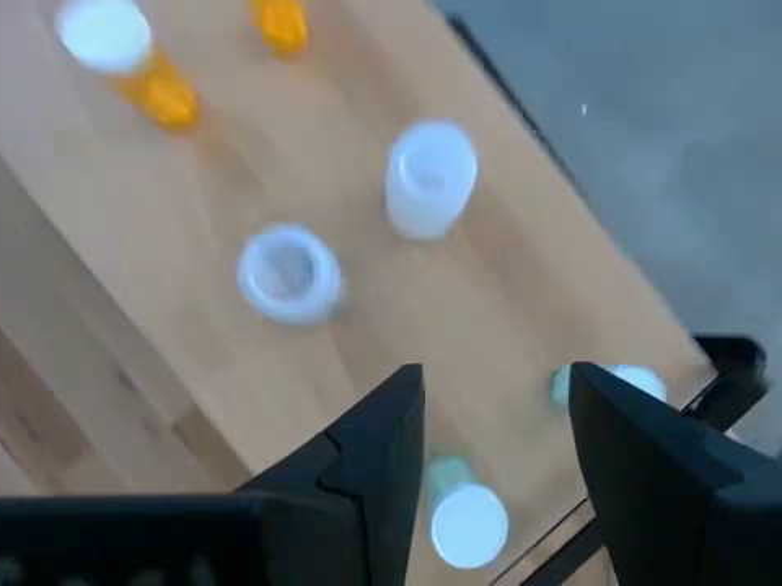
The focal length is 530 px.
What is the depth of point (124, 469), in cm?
35.5
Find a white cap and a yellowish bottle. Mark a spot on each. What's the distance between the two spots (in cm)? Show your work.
White cap: pixel (468, 518), depth ≈ 18.3 cm
Yellowish bottle: pixel (290, 25), depth ≈ 23.2 cm
Offset in the image plane ≈ 21.2 cm
Depth offset = 23.2 − 18.3 = 4.9 cm
Straight-line distance = √(offset in the image plane² + depth offset²) = √(21.2² + 4.9²) = 21.8 cm
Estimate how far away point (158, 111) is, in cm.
22.3
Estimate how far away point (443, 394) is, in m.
0.245
